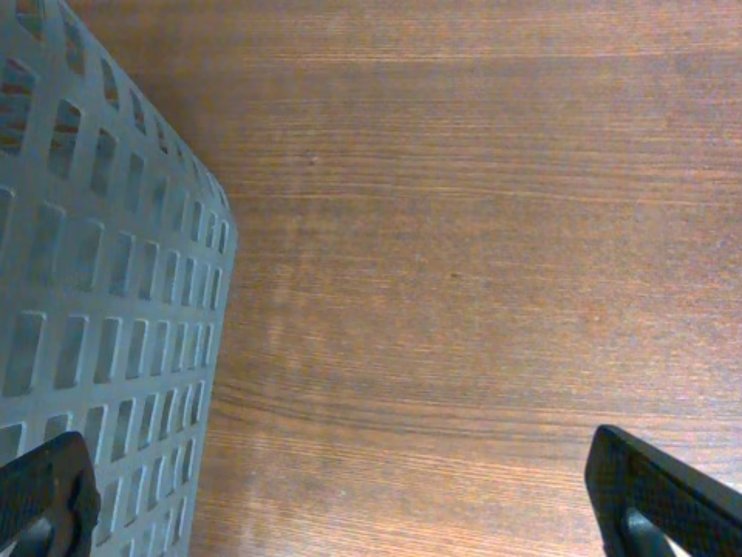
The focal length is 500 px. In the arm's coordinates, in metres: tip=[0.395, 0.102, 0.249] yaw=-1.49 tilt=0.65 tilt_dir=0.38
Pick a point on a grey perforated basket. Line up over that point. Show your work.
Grey perforated basket: pixel (33, 310)
Where the gripper would land: (422, 388)
Gap right in the picture ≈ -0.114 m
Gap up in the picture ≈ 0.033 m
Picture right, in the arm's axes = (cos(yaw), sin(yaw)) = (cos(-1.49), sin(-1.49)) = (0.081, -0.997)
Picture up, in the arm's axes = (-sin(yaw), cos(yaw)) = (0.997, 0.081)
Move = gap right × picture right + gap up × picture up = -0.114 × (0.081, -0.997) + 0.033 × (0.997, 0.081) = (0.024, 0.116) m
Target = tip + move = (0.395, 0.102) + (0.024, 0.116) = (0.419, 0.218) m
Distance to move = √(0.024² + 0.116²) = 0.118 m
Lined up before moving (within 0.02 m)? 0.118 ≥ 0.02, so no
